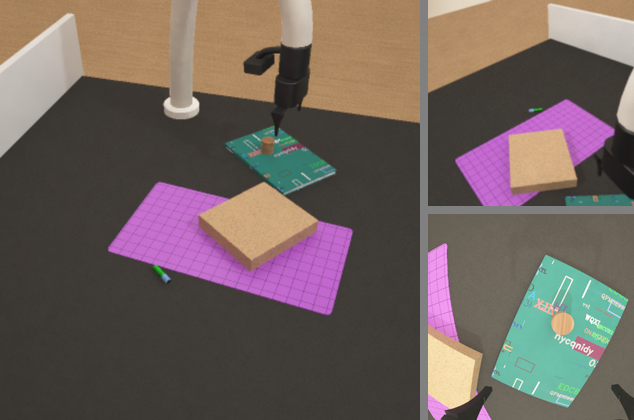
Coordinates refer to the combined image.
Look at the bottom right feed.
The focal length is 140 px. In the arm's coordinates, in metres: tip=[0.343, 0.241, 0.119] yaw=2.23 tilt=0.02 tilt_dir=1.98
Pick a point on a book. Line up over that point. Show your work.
Book: pixel (549, 352)
Going straight down, the gripper lands at: (550, 352)
Error right in the picture ≈ 0.001 m
Error up in the picture ≈ 0.001 m
Picture right, in the arm's axes = (cos(yaw), sin(yaw)) = (cos(2.23), sin(2.23)) = (-0.612, 0.790)
Picture up, in the arm's axes = (-sin(yaw), cos(yaw)) = (-0.790, -0.612)
Move = error right × picture right + error up × picture up = 0.001 × (-0.612, 0.790) + 0.001 × (-0.790, -0.612) = (-0.001, 0.000) m
New position = tip + move = (0.343, 0.241) + (-0.001, 0.000) = (0.342, 0.241) m
Length of the move = √((-0.001)² + 0.000²) = 0.001 m
Lined up before the move (within 0.02 m)? 0.001 < 0.02, so yes
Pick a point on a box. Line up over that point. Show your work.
Box: pixel (442, 365)
Going straight down, the gripper lands at: (550, 352)
Error right in the picture ≈ -0.188 m
Error up in the picture ≈ -0.026 m
Picture right, in the arm's axes = (cos(yaw), sin(yaw)) = (cos(2.23), sin(2.23)) = (-0.612, 0.790)
Picture up, in the arm's axes = (-sin(yaw), cos(yaw)) = (-0.790, -0.612)
Move = error right × picture right + error up × picture up = -0.188 × (-0.612, 0.790) + (-0.026) × (-0.790, -0.612) = (0.136, -0.133) m
New position = tip + move = (0.343, 0.241) + (0.136, -0.133) = (0.479, 0.108) m
Length of the move = √(0.136² + (-0.133)²) = 0.190 m
Lined up before the move (within 0.02 m)? 0.190 ≥ 0.02, so no
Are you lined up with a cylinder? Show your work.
Cylinder: pixel (562, 323)
Going straight down, the gripper lands at: (550, 352)
Error right in the picture ≈ 0.016 m
Error up in the picture ≈ 0.050 m
Picture right, in the arm's axes = (cos(yaw), sin(yaw)) = (cos(2.23), sin(2.23)) = (-0.612, 0.790)
Picture up, in the arm's axes = (-sin(yaw), cos(yaw)) = (-0.790, -0.612)
Move = error right × picture right + error up × picture up = 0.016 × (-0.612, 0.790) + 0.050 × (-0.790, -0.612) = (-0.049, -0.018) m
New position = tip + move = (0.343, 0.241) + (-0.049, -0.018) = (0.294, 0.223) m
Length of the move = √((-0.049)² + (-0.018)²) = 0.052 m
Lined up (within 0.02 m)? 0.052 ≥ 0.02, so no
